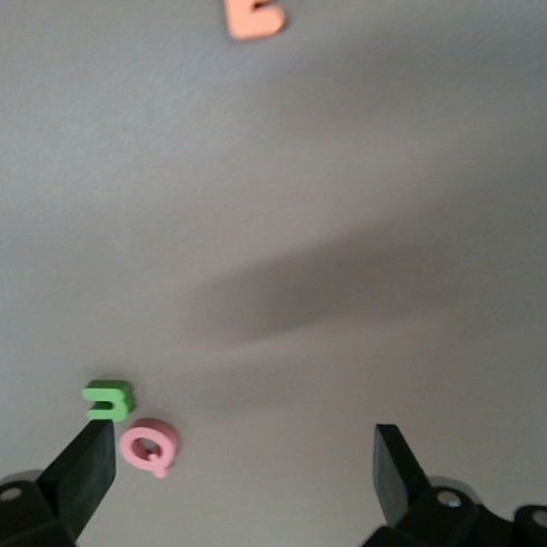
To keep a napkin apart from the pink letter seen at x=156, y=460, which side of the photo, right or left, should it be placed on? right
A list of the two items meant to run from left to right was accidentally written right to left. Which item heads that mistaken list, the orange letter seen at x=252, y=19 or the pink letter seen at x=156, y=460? the orange letter
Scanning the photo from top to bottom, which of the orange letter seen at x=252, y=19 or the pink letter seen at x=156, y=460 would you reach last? the pink letter
